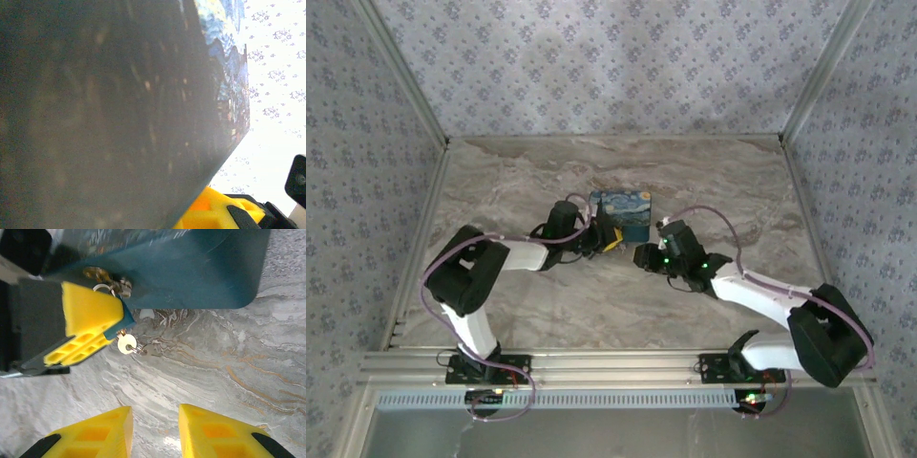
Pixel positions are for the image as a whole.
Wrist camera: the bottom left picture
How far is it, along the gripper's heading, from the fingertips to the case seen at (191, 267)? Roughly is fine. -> 3 cm
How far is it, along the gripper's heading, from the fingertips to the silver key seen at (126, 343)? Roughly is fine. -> 5 cm
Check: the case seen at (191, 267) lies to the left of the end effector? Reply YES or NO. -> NO
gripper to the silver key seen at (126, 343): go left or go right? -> left
